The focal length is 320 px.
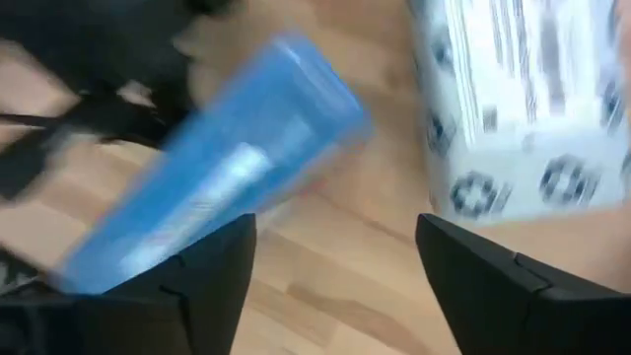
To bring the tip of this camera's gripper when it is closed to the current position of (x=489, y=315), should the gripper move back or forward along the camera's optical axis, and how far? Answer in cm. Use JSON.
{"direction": "back", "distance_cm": 3.8}

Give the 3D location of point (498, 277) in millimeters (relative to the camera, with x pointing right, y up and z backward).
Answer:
(39, -21, -67)

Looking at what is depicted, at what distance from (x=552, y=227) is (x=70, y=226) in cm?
41.9

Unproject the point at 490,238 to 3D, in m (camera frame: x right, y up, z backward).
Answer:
(0.131, -0.045, -0.235)

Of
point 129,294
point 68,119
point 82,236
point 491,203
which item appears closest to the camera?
point 129,294

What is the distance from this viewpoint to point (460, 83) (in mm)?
186

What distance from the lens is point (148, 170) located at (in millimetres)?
291

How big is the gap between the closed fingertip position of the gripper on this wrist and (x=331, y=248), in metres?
0.157

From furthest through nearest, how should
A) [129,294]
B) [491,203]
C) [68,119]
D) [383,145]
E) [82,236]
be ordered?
1. [82,236]
2. [383,145]
3. [491,203]
4. [68,119]
5. [129,294]

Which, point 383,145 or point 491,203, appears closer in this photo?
point 491,203

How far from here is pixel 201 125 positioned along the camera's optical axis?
0.153m

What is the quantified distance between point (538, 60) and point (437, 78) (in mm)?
56

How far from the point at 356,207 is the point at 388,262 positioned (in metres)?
0.050

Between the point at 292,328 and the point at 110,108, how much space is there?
0.214m

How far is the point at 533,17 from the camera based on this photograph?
0.586ft

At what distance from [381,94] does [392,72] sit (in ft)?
0.059

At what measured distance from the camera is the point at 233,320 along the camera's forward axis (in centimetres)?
8.5

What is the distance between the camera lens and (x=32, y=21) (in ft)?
0.499

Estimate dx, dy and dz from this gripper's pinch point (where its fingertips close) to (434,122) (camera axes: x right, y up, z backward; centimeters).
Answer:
(6.2, 5.1, -8.1)

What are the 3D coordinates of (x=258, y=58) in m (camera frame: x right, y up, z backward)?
(-0.044, 0.097, -0.262)

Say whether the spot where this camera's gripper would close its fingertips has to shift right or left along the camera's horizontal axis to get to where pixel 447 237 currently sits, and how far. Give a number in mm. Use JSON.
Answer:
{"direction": "right", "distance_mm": 26}

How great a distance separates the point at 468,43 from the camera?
18.4 centimetres

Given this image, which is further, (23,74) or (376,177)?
(23,74)

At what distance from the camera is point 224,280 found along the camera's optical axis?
0.077 meters

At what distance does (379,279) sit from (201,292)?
0.695 feet

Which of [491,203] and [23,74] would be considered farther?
[23,74]

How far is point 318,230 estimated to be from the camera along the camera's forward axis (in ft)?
0.859
